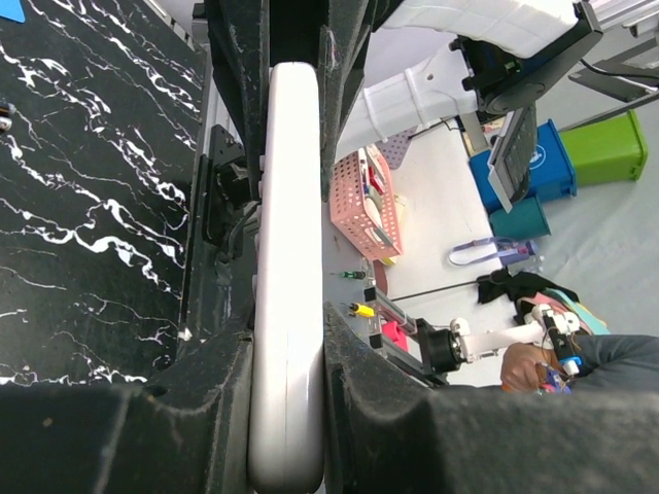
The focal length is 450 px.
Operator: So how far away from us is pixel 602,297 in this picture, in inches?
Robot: The depth is 94.9 in.
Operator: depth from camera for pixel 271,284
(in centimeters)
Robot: I'd estimate 10.9 cm.
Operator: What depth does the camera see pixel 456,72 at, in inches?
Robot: Approximately 18.0 in.
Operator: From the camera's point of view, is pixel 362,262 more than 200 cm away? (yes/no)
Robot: No.
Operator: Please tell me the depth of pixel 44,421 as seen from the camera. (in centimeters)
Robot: Approximately 3.1 cm.
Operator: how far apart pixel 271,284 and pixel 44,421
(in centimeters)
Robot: It's about 7.8 cm.
